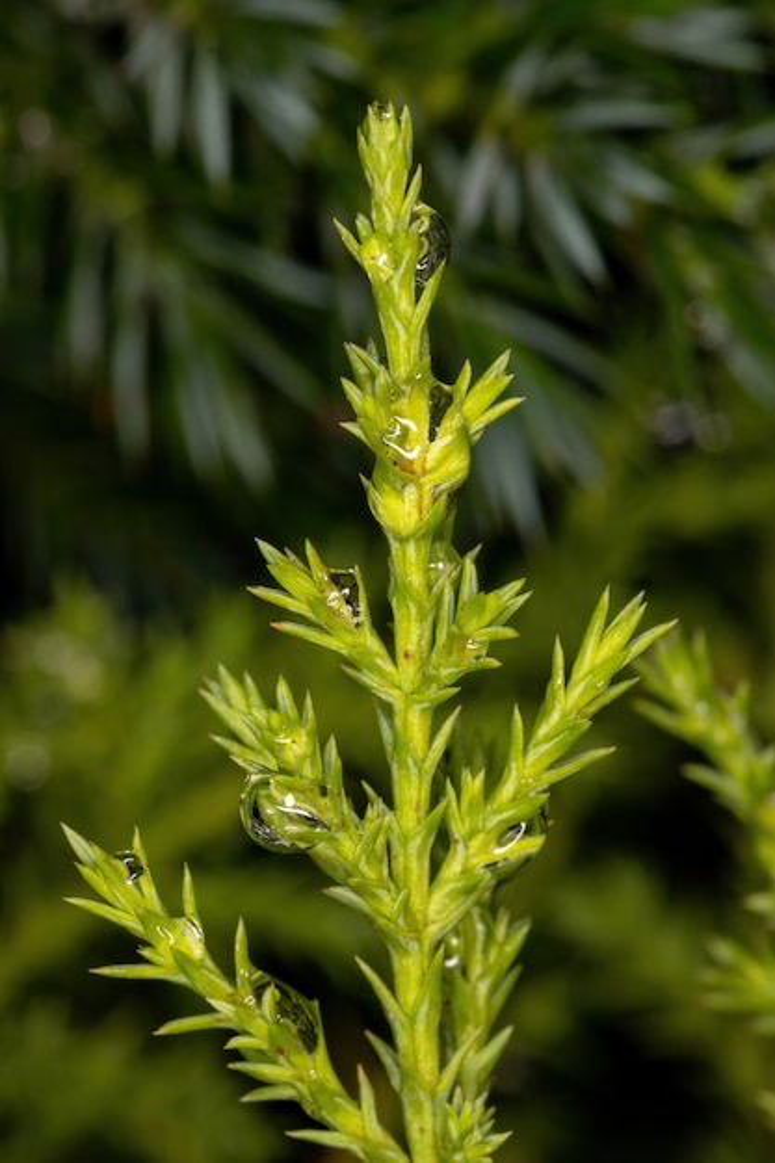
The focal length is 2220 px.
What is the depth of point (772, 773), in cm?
11.8
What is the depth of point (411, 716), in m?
0.088
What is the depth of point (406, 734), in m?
0.089
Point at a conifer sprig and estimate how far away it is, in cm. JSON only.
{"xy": [426, 796], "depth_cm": 8.9}
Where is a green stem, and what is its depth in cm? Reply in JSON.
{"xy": [413, 849], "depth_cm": 8.8}
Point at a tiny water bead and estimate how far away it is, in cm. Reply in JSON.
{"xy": [277, 814], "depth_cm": 9.0}
